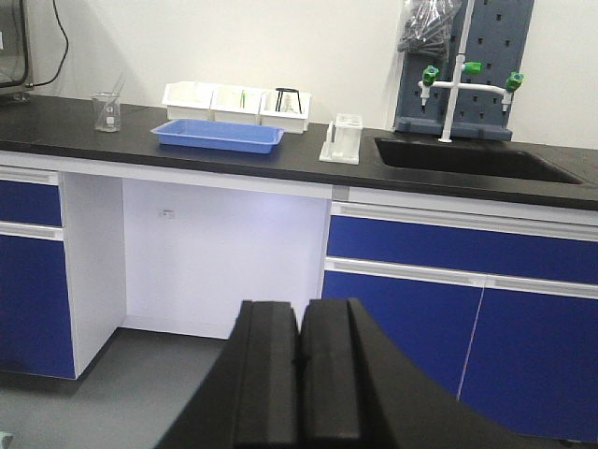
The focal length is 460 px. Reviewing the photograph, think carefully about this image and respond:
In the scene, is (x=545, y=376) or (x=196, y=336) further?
(x=196, y=336)

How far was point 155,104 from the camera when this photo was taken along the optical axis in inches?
70.44

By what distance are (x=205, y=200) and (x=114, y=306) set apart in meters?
0.478

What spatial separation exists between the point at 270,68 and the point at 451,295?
104.1 cm

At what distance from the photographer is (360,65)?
65.86 inches

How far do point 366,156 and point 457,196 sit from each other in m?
0.287

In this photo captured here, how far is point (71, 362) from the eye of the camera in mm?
1335

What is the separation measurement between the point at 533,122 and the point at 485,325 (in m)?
0.911

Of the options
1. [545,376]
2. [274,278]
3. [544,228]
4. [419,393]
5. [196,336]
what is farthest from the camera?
[196,336]

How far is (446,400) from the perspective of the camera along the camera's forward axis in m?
0.074

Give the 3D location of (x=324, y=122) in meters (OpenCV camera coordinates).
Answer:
(0.097, -0.344, 1.751)

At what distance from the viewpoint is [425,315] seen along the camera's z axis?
116.7 cm

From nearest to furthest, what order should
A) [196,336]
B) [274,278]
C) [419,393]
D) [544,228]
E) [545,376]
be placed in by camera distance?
[419,393] < [544,228] < [545,376] < [274,278] < [196,336]

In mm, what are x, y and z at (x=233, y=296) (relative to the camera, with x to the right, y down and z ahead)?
(-229, 289, 1605)

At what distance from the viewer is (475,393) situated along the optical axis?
1226mm

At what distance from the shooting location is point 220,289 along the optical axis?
5.252 feet

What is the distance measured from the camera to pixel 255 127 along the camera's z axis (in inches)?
54.58

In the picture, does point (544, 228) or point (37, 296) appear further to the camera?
point (37, 296)

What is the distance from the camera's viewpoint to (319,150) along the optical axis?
4.242 ft

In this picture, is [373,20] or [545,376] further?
[373,20]

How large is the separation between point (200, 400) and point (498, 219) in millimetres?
1108

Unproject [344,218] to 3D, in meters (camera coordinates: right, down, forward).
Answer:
(0.108, 0.014, 1.106)

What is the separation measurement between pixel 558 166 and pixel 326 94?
2.641ft
